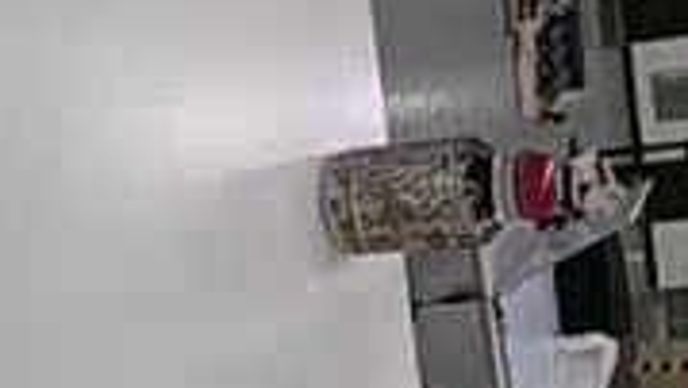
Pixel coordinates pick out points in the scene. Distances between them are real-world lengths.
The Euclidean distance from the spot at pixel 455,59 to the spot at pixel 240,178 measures 3268 mm.
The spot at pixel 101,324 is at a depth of 329 mm.
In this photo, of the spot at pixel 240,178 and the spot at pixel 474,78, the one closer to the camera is the spot at pixel 240,178.
